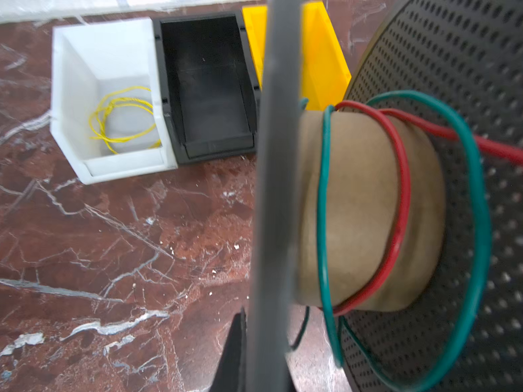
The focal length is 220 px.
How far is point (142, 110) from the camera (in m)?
0.345
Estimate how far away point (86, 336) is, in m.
0.272
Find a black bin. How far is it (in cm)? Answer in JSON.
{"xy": [211, 93], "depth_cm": 36.3}
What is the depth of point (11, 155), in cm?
32.1
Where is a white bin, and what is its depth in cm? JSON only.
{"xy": [104, 56], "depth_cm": 32.1}
